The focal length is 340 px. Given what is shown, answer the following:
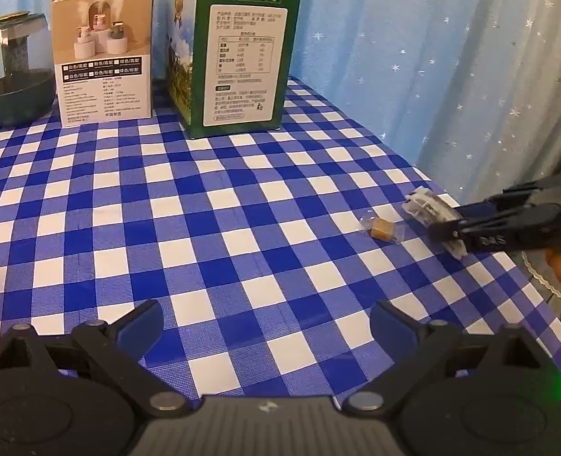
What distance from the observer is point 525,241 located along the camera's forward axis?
203 mm

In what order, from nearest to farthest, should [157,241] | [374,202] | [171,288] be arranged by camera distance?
[171,288] < [157,241] < [374,202]

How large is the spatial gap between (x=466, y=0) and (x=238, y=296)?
35.73 inches

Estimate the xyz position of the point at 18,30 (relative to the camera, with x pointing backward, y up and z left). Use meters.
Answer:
(-0.305, 0.275, 0.363)

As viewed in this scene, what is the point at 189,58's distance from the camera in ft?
1.123

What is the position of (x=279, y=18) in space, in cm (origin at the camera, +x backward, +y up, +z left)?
(-34.5, 24.6, -0.1)

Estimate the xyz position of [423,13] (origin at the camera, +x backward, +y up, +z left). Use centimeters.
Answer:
(-64.1, 50.9, -34.8)

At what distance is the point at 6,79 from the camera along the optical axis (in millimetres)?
344

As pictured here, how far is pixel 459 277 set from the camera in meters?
0.309

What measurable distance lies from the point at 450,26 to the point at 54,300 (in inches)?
38.55

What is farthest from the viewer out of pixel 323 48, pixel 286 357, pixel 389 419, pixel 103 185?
pixel 323 48

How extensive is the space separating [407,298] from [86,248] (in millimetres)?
281

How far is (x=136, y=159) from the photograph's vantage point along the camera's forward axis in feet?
1.168

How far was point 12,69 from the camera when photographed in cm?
34.1

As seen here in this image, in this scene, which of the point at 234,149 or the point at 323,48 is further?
the point at 323,48

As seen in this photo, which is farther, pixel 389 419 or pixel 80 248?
pixel 80 248

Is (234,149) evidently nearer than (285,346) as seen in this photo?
No

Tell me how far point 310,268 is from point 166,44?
1.253 feet

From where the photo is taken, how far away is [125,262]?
25.4 centimetres

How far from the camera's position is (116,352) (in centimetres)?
7.5

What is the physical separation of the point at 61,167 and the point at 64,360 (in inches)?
12.96

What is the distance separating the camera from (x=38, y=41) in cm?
34.5

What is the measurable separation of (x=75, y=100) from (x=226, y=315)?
14.24 inches
